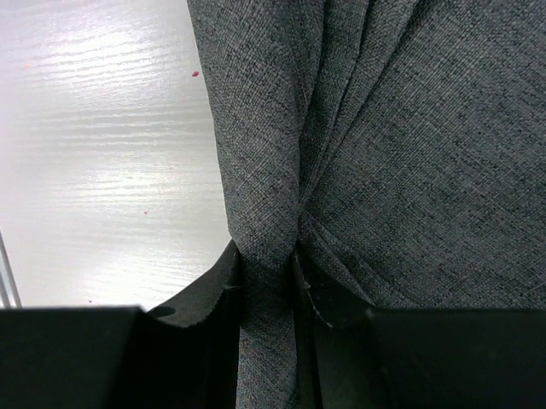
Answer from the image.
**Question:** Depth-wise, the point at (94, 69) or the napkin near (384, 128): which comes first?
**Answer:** Pretty sure it's the napkin near (384, 128).

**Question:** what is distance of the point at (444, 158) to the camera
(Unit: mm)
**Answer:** Roughly 120 millimetres from the viewpoint.

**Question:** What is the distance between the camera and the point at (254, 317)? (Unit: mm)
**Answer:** I'd estimate 128 millimetres.

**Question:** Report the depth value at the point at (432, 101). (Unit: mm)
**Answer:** The depth is 117 millimetres.

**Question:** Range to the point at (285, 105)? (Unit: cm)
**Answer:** That's 11.4 centimetres.

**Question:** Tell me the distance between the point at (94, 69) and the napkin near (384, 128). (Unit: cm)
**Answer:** About 15.4 centimetres apart.

